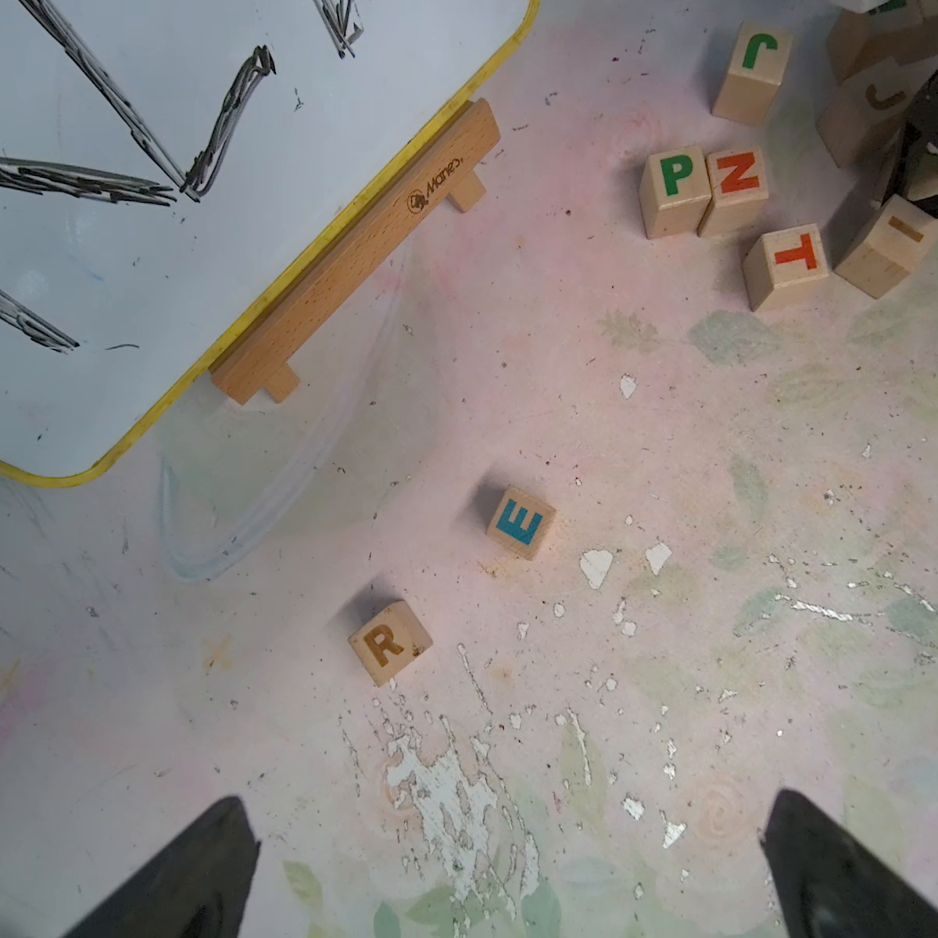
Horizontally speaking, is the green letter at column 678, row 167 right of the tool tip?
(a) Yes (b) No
(a)
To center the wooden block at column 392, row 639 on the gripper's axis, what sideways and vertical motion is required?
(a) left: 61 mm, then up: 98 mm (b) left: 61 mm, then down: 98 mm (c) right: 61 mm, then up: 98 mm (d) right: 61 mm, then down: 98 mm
(b)
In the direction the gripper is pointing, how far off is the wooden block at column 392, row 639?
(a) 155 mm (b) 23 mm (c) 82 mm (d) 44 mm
(a)
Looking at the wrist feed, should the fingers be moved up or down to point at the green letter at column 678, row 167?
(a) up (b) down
(a)
